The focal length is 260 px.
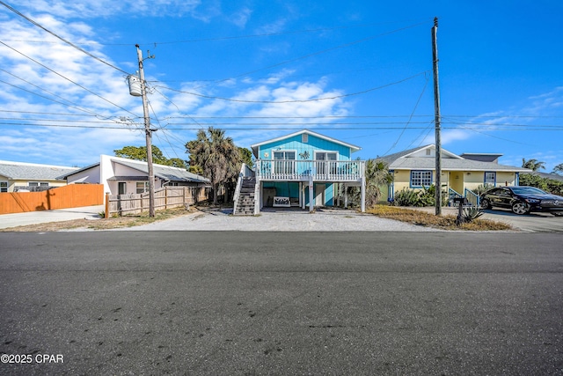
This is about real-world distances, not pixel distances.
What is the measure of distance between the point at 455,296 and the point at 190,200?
75.3 ft

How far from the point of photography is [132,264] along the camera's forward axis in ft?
16.9

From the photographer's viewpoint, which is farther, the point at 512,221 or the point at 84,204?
the point at 84,204

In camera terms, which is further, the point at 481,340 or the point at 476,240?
the point at 476,240

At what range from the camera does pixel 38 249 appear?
6.48 metres

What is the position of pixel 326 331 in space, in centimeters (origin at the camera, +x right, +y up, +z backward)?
(48, -151, -274)

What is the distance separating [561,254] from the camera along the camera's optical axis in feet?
20.0

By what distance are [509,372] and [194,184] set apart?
3091 cm

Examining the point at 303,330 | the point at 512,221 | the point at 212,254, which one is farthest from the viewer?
the point at 512,221

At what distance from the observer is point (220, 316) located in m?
3.06

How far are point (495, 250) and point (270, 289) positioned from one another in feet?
19.9

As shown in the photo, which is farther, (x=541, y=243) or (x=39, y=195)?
(x=39, y=195)

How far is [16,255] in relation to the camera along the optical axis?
19.2 ft

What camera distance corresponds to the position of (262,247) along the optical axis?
261 inches

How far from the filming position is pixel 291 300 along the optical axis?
3.50 metres

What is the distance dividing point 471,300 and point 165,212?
1614 centimetres

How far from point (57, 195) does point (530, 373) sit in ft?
86.9

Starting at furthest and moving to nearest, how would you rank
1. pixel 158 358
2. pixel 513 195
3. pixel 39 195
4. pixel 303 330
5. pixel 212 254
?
1. pixel 39 195
2. pixel 513 195
3. pixel 212 254
4. pixel 303 330
5. pixel 158 358

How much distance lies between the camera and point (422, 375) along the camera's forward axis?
2.08 metres

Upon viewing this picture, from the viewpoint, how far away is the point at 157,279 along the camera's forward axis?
4.30m

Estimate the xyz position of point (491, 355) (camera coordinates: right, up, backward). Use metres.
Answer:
(1.89, -1.51, -2.34)

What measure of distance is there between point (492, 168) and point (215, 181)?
22.8m

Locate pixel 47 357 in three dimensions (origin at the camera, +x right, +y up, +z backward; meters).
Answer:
(-2.10, -1.51, -2.32)
